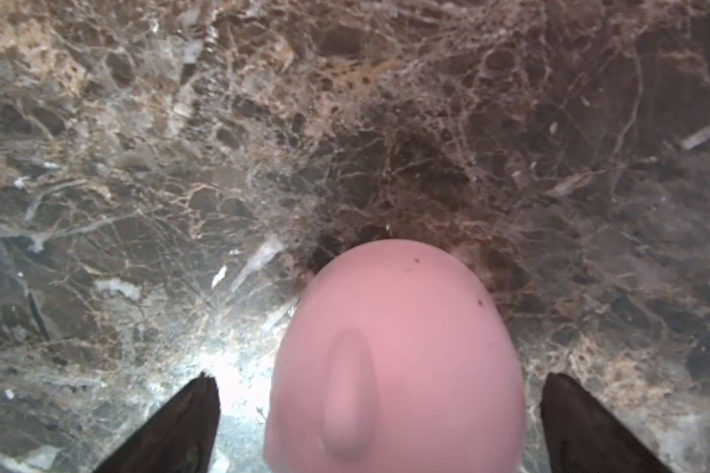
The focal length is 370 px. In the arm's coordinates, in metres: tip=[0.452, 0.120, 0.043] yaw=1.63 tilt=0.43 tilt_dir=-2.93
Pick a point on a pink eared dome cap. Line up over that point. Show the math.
Pink eared dome cap: at (393, 377)
Going straight down, the gripper lands at: (375, 396)
Gap right in the picture ≈ 0.005 m
Gap up in the picture ≈ 0.017 m
Picture right, in the arm's axes = (cos(yaw), sin(yaw)) = (cos(1.63), sin(1.63)) = (-0.059, 0.998)
Picture up, in the arm's axes = (-sin(yaw), cos(yaw)) = (-0.998, -0.059)
Move = gap right * picture right + gap up * picture up = 0.005 * (-0.059, 0.998) + 0.017 * (-0.998, -0.059) = (-0.017, 0.004) m
Goal = tip + move = (0.452, 0.120) + (-0.017, 0.004) = (0.435, 0.124) m
Distance to move = sqrt((-0.017)^2 + 0.004^2) = 0.017 m
Already lined up (within 0.02 m)? 0.017 < 0.02, so yes
